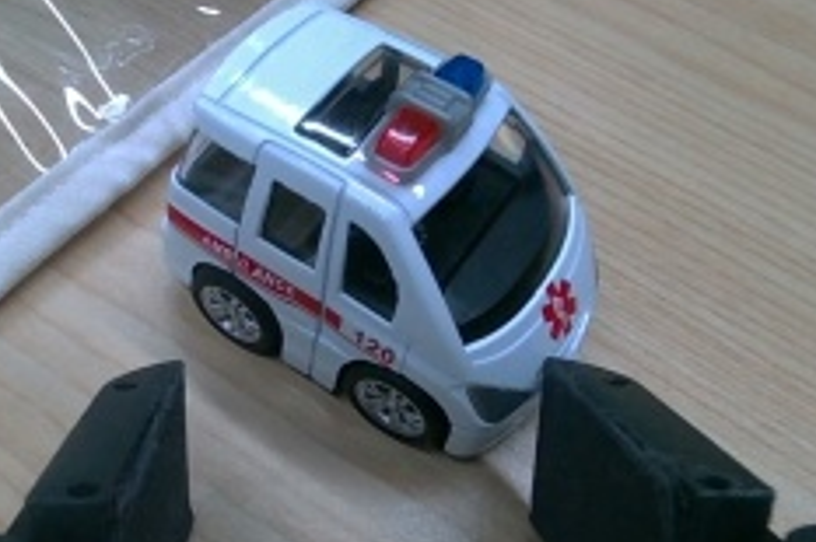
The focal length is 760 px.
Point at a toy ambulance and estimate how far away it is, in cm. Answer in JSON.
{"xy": [383, 232], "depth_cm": 8.0}
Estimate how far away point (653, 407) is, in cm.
8.0
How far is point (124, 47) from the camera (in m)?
0.157
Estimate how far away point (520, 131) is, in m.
0.090
